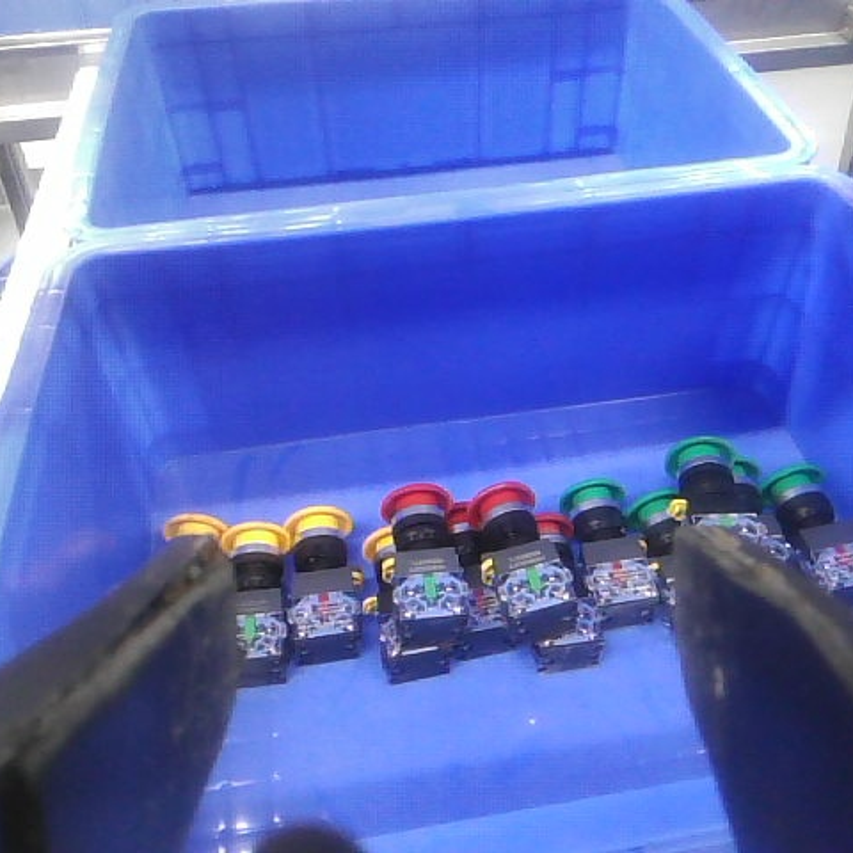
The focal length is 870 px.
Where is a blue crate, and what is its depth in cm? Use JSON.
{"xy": [239, 107], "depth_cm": 72.6}
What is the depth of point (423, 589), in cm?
41.5
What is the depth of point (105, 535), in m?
0.429
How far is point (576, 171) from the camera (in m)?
0.781
